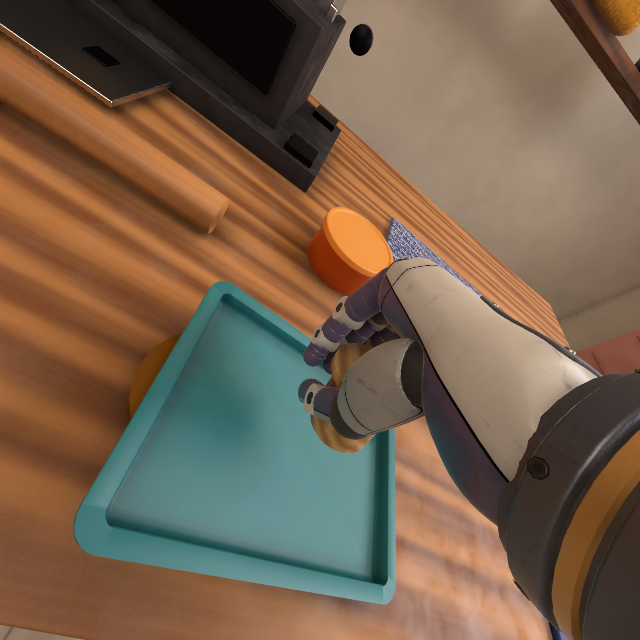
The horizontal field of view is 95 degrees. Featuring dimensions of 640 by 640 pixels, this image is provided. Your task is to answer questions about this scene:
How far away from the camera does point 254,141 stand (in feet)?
1.464

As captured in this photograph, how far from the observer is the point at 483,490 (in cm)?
6.8

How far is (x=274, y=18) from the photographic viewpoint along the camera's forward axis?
36.4 cm

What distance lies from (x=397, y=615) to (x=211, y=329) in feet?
0.909

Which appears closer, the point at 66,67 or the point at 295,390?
the point at 295,390

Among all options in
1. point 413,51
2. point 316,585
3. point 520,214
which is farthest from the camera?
point 520,214

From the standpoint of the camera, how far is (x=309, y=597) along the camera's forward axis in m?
0.212

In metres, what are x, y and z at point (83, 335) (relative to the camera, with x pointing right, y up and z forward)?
(-0.174, -0.011, 0.215)

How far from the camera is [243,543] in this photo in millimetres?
182

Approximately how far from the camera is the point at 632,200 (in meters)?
1.980

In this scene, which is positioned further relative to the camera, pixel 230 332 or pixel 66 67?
pixel 66 67

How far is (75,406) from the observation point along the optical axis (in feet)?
0.632

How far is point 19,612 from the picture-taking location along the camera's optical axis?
143 mm

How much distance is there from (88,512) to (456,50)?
2.363m

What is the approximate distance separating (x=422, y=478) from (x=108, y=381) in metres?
0.318

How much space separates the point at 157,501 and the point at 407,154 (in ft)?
7.829

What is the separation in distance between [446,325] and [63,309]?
10.27 inches

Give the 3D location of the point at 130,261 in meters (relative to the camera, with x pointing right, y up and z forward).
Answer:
(-0.170, 0.053, 0.263)

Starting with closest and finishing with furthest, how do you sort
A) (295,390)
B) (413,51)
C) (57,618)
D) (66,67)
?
1. (57,618)
2. (295,390)
3. (66,67)
4. (413,51)

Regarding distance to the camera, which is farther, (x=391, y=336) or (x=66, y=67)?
(x=66, y=67)

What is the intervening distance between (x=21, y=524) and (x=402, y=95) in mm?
2356

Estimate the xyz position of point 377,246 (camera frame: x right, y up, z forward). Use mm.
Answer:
(81, 104, 412)

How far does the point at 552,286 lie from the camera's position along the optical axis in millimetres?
2559
